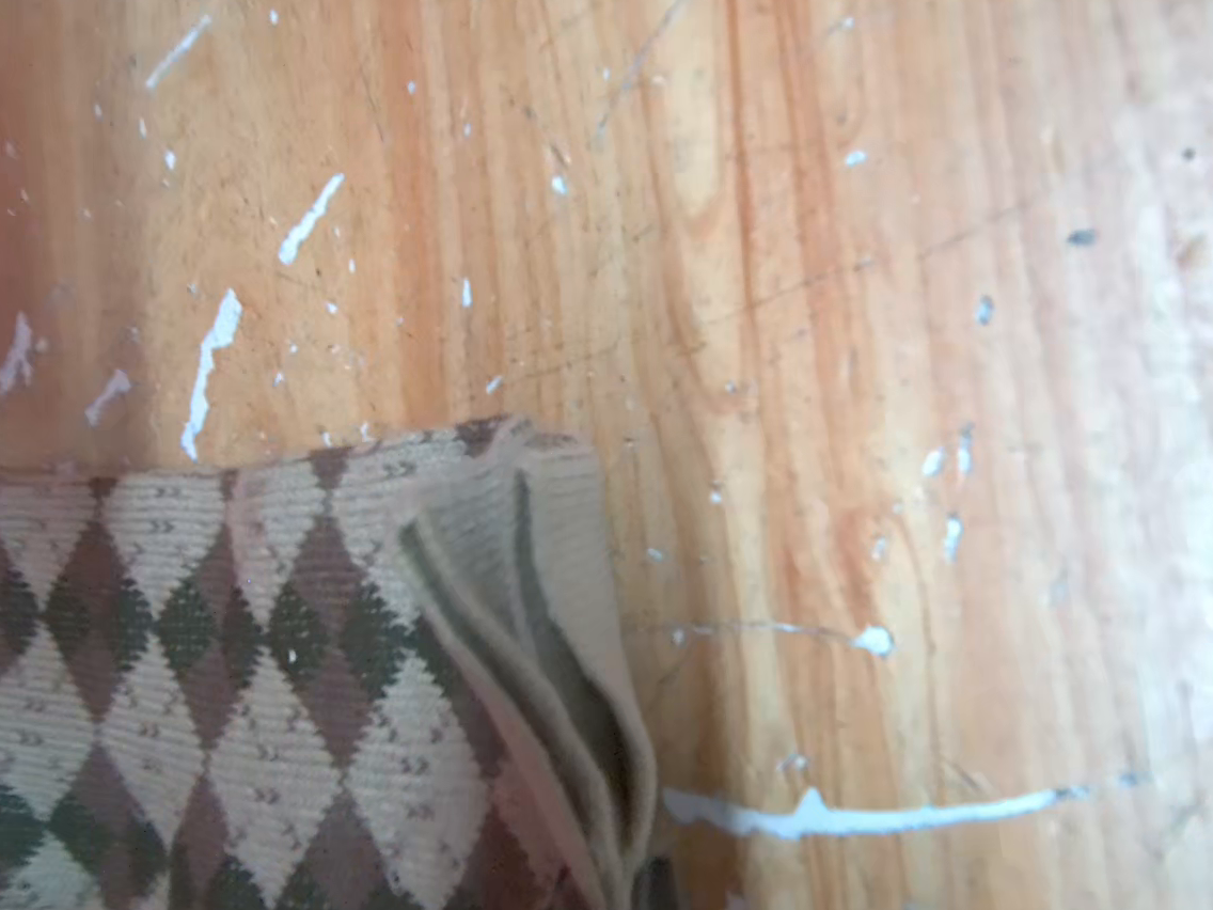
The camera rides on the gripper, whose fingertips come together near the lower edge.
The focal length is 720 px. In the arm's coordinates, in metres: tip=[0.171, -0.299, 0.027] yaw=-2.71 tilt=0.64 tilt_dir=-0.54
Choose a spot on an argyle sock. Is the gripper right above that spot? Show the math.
Argyle sock: pixel (229, 686)
Spot straight below the gripper: (635, 851)
Error right in the picture ≈ -0.074 m
Error up in the picture ≈ 0.020 m
Picture right, in the arm's axes = (cos(yaw), sin(yaw)) = (cos(-2.71), sin(-2.71)) = (-0.908, -0.418)
Picture up, in the arm's axes = (-sin(yaw), cos(yaw)) = (0.418, -0.908)
Move = error right · picture right + error up · picture up = -0.074 · (-0.908, -0.418) + 0.020 · (0.418, -0.908) = (0.076, 0.013) m
Goal = tip + move = (0.171, -0.299) + (0.076, 0.013) = (0.247, -0.286) m
Length of the move = √(0.076² + 0.013²) = 0.077 m
Lined up (within 0.02 m)? 0.077 ≥ 0.02, so no
